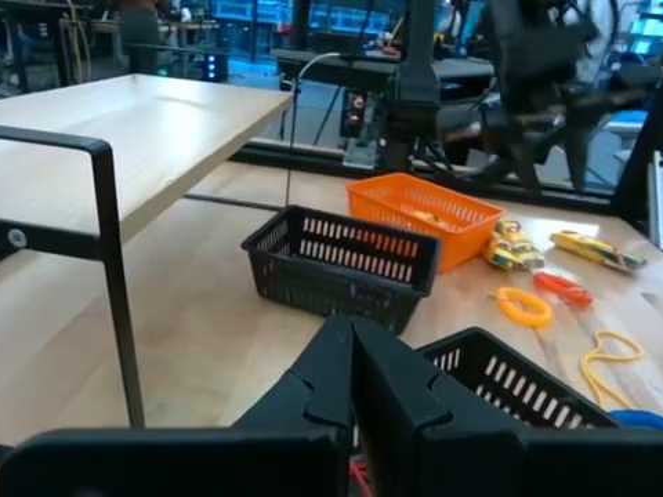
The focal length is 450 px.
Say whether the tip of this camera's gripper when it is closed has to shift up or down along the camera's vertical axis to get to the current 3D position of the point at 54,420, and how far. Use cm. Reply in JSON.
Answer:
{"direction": "down", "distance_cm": 8.5}

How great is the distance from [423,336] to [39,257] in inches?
14.41

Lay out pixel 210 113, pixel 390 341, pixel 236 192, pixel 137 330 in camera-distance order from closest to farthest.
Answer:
pixel 390 341 < pixel 137 330 < pixel 210 113 < pixel 236 192

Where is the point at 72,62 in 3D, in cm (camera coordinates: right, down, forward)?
(-193.7, -139.0, 321.9)

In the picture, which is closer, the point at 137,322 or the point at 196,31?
the point at 137,322

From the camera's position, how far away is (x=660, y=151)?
674mm

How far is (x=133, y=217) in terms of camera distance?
187mm

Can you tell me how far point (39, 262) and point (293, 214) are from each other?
0.248 m

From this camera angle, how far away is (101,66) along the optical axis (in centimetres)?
332.2

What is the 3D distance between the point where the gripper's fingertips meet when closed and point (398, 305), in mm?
249

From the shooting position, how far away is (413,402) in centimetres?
6.6

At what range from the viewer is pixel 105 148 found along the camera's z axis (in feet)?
0.490

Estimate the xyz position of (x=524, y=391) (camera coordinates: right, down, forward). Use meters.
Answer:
(0.118, 0.088, 0.279)

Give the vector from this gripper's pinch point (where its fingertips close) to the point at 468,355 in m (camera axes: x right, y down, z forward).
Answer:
(0.087, 0.051, 0.191)

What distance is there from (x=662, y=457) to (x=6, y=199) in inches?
8.65

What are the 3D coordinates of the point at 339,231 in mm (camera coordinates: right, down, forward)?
(7, -17, 455)

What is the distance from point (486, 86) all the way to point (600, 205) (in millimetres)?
699

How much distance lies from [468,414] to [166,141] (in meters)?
0.276

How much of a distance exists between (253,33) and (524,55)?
3.536 m

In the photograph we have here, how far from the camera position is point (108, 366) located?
0.997 feet

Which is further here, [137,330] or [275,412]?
[137,330]

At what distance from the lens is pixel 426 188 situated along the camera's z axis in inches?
22.50

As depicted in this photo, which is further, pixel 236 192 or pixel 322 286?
pixel 236 192

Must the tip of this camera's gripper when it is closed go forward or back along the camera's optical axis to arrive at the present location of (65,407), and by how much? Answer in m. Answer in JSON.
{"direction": "forward", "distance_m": 0.159}

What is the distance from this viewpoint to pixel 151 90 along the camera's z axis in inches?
17.56

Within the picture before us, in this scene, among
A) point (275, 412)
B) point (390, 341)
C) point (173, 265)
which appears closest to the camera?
point (275, 412)

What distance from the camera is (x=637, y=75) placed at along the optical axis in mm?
393
